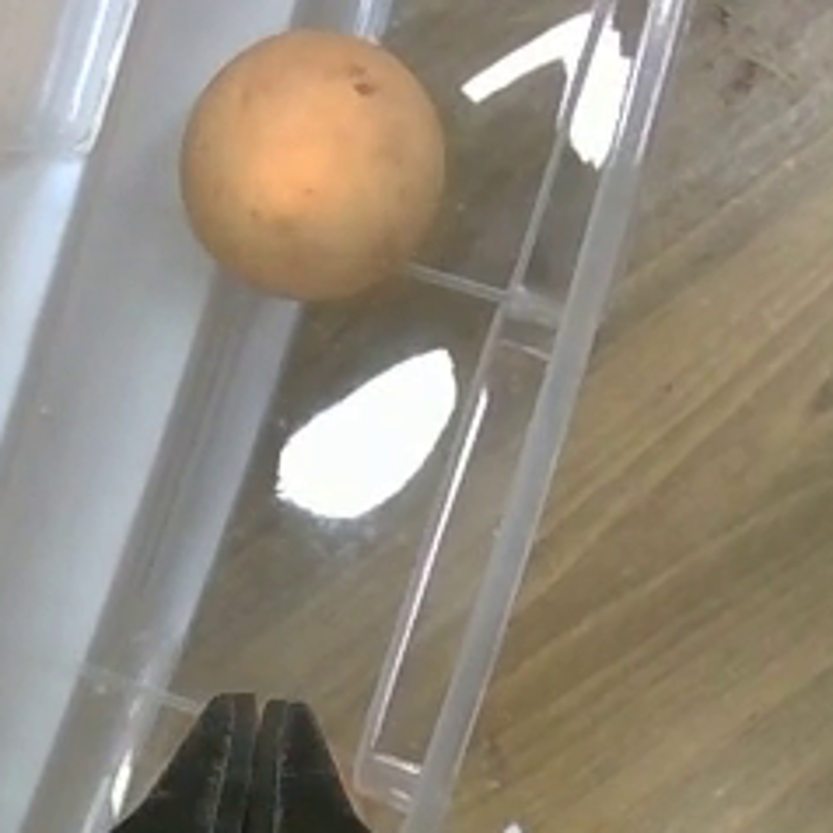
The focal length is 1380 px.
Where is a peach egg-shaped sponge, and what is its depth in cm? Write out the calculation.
Pixel: (313, 166)
Edge pixels: (315, 29), (315, 302)
Size in the image = 302 − 29 = 273 px
True size ≈ 4.0 cm
Depth = focal length × true size / size in the image = 1380 × 4.0 / 273 = 20.2 cm
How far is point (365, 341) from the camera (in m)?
0.30
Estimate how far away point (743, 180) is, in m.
0.29
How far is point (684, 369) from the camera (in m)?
0.29
